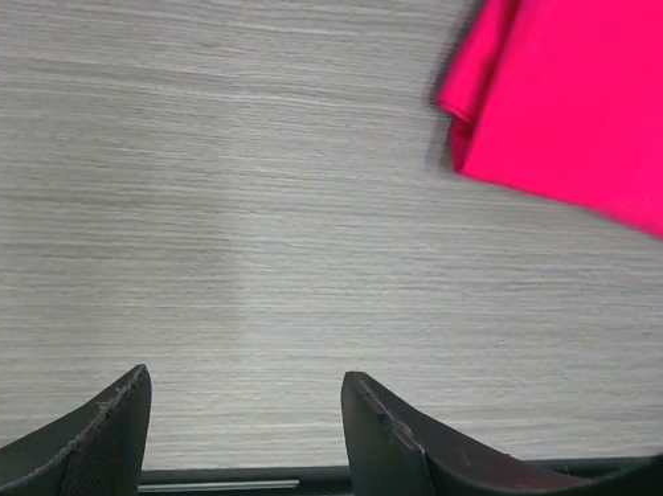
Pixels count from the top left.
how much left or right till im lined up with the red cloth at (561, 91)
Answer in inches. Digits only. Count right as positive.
7.1
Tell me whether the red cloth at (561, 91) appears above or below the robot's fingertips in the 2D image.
above
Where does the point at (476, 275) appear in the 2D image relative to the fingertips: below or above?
above
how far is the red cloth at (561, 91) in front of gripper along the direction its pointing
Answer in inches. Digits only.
8.4
